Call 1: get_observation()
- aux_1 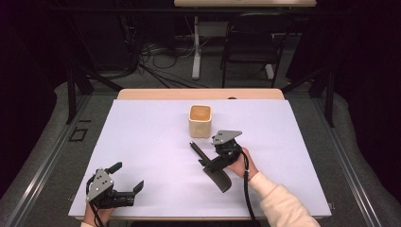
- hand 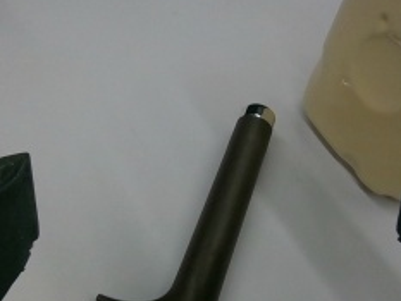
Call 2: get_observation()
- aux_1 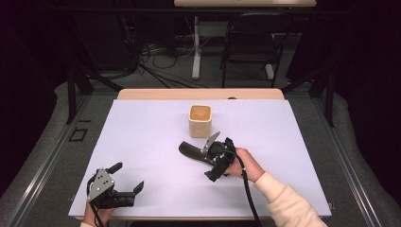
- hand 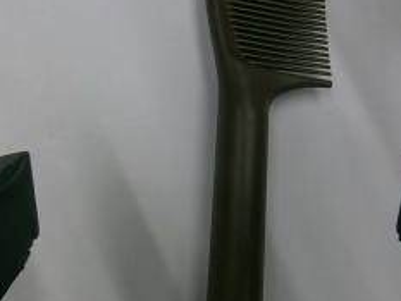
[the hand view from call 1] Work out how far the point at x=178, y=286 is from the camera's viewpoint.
The point at x=178, y=286 sits about 0.148 m away.
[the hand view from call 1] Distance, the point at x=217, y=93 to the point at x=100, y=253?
approx 0.114 m
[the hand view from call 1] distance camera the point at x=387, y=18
Approximately 0.142 m.
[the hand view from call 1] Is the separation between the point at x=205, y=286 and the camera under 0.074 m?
no
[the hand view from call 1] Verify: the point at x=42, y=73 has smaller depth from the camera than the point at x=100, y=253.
no
